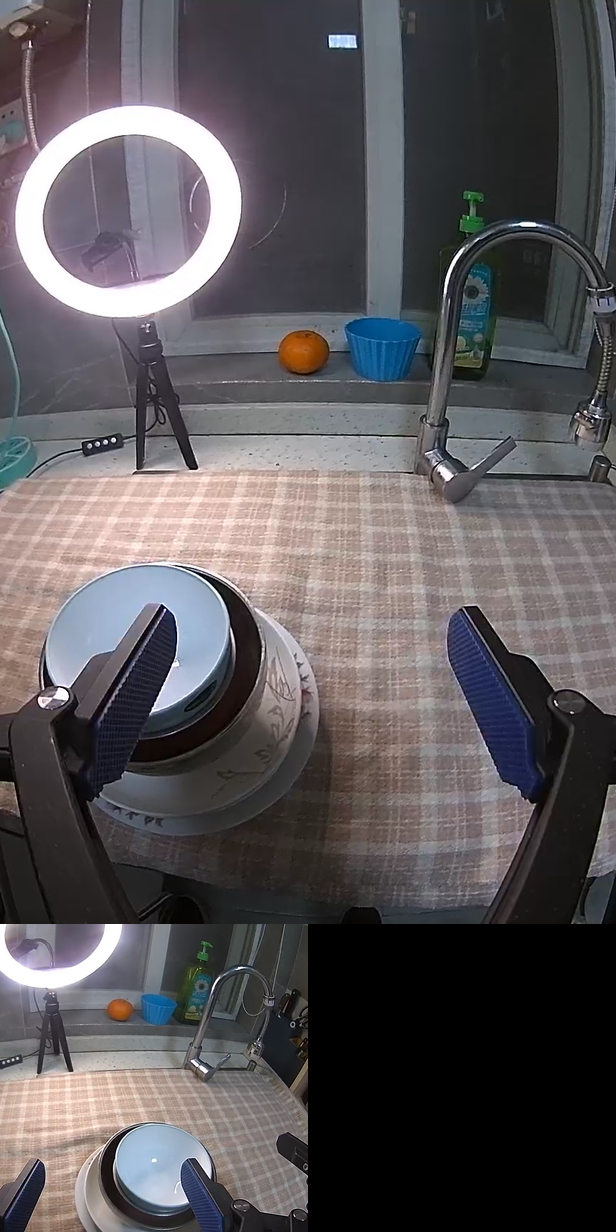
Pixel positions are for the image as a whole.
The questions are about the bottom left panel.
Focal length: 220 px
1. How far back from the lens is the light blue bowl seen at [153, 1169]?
~22.2 centimeters.
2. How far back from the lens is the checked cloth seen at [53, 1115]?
~38.2 centimeters.
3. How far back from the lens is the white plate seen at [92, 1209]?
~22.8 centimeters.
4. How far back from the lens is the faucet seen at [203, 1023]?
~52.6 centimeters.
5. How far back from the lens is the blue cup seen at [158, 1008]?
~62.0 centimeters.
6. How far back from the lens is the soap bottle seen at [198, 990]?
~64.5 centimeters.
